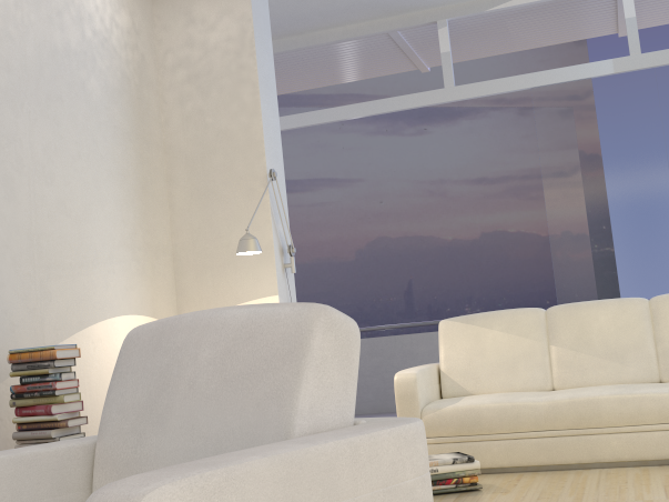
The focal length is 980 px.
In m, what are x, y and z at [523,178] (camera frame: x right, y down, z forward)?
(2.80, -1.08, 14.78)

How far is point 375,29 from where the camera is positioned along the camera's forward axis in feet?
29.0

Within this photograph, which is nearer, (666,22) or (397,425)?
(397,425)

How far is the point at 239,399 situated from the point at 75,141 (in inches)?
145

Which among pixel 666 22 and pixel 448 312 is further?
pixel 448 312

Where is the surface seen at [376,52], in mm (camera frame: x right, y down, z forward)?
(406, -1918, 9527)

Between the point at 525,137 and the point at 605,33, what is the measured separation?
5.17 m

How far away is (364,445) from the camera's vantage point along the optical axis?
1898 millimetres

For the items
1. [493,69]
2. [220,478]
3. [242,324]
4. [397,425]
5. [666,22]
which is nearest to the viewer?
[220,478]

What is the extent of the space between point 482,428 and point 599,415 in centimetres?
60

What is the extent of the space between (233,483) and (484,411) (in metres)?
3.79

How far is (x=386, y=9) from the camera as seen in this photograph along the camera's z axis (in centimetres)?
855

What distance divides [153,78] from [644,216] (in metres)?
4.15

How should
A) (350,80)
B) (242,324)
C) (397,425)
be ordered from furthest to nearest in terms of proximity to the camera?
1. (350,80)
2. (242,324)
3. (397,425)

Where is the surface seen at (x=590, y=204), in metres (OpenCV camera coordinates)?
(2.11, -0.38, 8.24)

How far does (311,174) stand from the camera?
1341 cm

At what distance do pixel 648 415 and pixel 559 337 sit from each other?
0.86m

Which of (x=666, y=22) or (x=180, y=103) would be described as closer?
(x=180, y=103)

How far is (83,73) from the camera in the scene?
5.58 m

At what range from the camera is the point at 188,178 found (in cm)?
644

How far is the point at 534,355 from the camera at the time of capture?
5753 millimetres

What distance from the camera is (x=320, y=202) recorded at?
13412 millimetres

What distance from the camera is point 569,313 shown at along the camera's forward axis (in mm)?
5800
